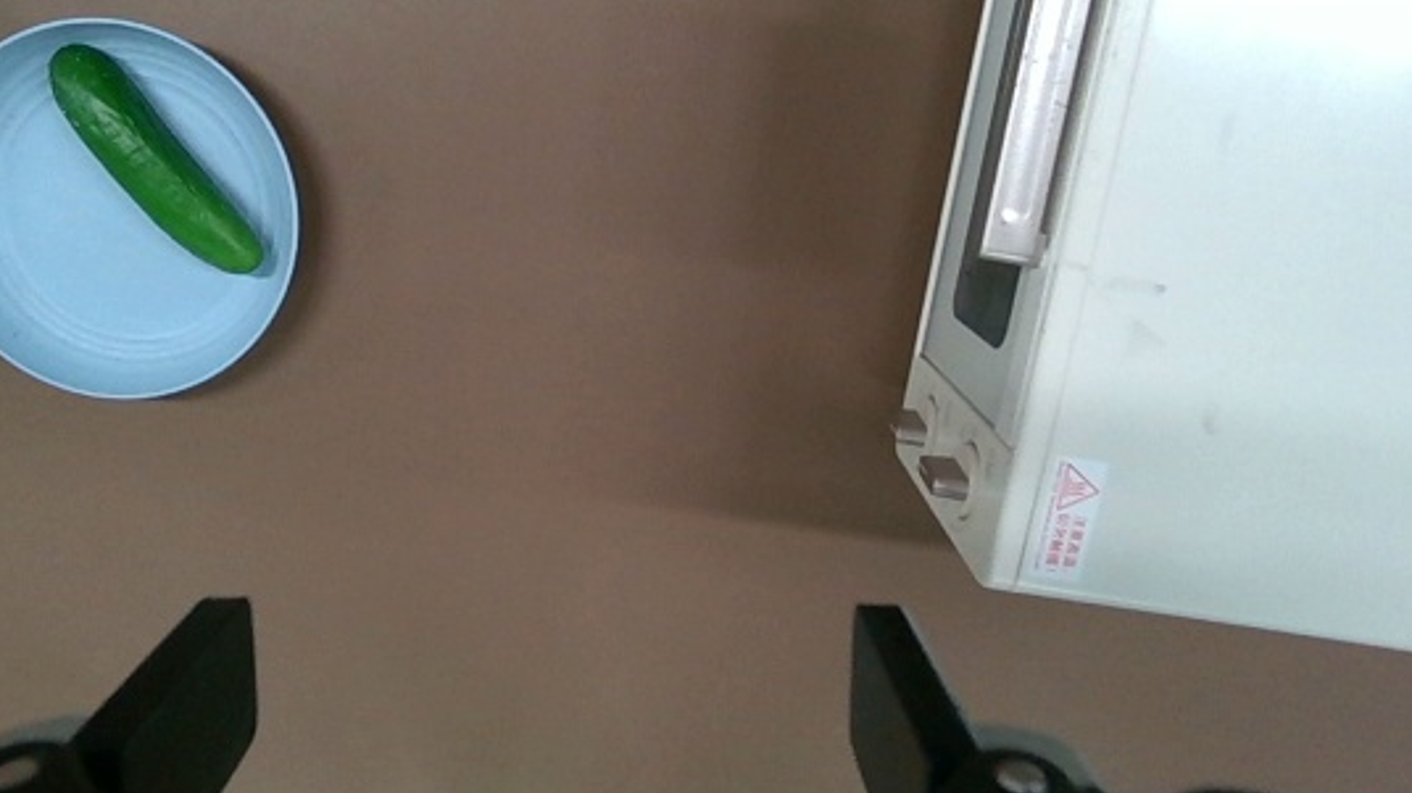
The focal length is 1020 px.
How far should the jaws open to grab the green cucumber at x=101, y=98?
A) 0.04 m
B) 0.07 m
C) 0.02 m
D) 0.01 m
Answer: A
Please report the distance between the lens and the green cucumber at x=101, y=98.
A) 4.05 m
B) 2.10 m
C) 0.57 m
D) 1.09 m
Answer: C
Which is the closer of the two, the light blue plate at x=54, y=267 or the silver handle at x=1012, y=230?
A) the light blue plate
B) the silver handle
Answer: B
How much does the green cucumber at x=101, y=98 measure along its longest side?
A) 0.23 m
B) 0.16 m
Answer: B
